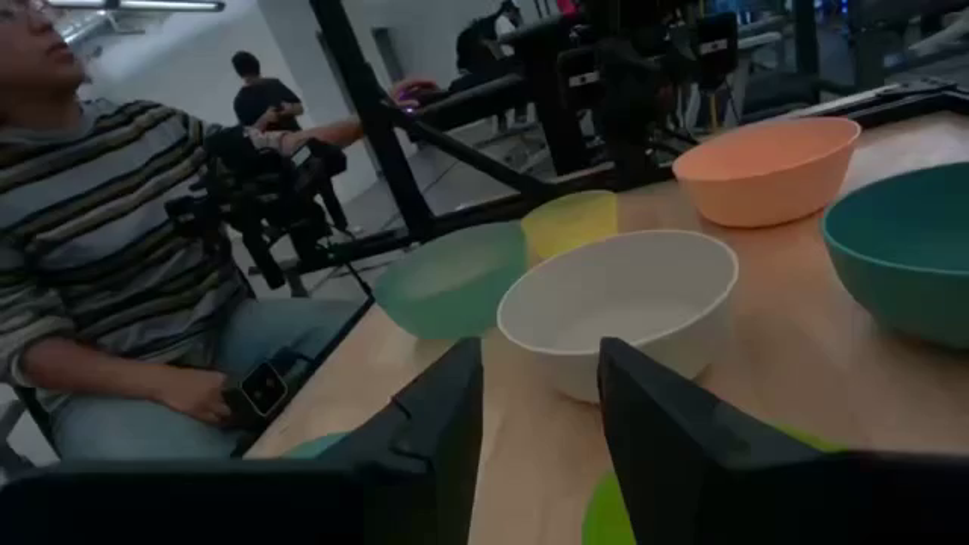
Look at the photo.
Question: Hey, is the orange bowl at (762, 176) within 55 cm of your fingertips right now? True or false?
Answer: true

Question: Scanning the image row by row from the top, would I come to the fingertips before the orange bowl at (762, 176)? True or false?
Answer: False.

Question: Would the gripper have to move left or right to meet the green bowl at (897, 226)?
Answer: I'm going with right.

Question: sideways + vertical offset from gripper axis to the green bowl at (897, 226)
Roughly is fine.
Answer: Go 27 cm right and 3 cm down.

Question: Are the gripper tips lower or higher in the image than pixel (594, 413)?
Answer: The gripper tips are higher in the image.

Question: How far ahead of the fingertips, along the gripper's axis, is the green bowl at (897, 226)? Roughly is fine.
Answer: Close to 23 cm.

